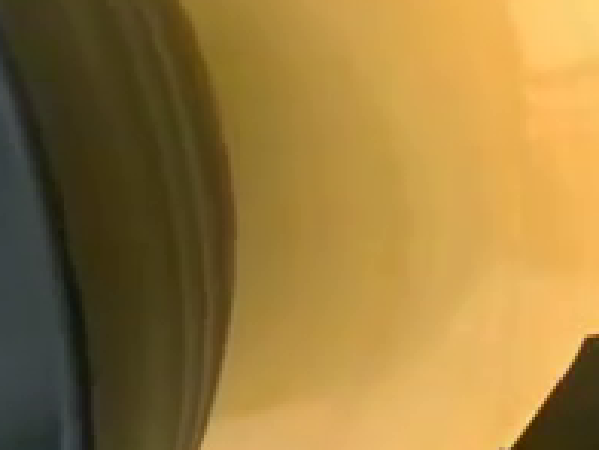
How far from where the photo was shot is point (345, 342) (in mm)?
161

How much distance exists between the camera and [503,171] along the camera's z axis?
141 mm

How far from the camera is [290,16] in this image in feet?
0.494

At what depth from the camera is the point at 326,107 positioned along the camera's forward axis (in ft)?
0.499

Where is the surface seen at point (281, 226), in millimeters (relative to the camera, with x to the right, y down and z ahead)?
(-2, 0, 161)

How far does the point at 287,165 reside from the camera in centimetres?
15.8

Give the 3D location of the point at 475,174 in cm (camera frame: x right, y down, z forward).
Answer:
(2.6, -0.7, 14.3)

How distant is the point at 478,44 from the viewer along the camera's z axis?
13.8 centimetres

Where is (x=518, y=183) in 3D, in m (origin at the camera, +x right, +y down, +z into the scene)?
(0.032, -0.006, 0.141)

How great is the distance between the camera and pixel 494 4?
13.5 cm

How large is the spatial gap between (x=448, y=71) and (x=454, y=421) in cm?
5.4

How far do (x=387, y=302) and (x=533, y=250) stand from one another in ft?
0.085

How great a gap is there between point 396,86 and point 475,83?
0.040 ft

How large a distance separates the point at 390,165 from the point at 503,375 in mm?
36

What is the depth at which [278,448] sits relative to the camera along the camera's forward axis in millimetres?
169

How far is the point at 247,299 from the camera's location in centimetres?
16.7

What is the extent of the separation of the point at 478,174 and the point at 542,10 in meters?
0.026
